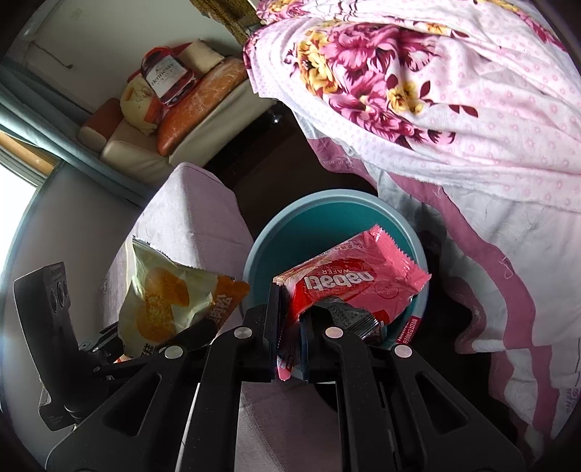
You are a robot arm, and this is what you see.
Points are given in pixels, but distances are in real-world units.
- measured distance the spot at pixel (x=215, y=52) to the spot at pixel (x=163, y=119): 21.8 in.
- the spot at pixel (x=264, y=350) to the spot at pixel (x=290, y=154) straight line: 42.8 in.
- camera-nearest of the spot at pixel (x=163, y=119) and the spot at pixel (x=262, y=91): The spot at pixel (x=262, y=91).
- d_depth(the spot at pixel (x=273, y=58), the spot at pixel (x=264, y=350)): 10.8 in.
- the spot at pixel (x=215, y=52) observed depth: 39.9 in.
